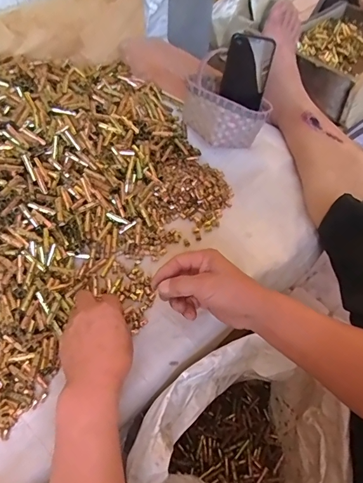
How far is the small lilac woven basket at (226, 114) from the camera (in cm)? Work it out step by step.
Opposite edges: (189, 76), (257, 134)
True size ≈ 15.8 cm
Size in pixels = √((257 - 189)² + (134 - 76)²) = 89 px
Focal length ≈ 370 px
Distance from the camera = focal length × true size / size in pixels = 370 × 15.8 / 89 = 65.7 cm
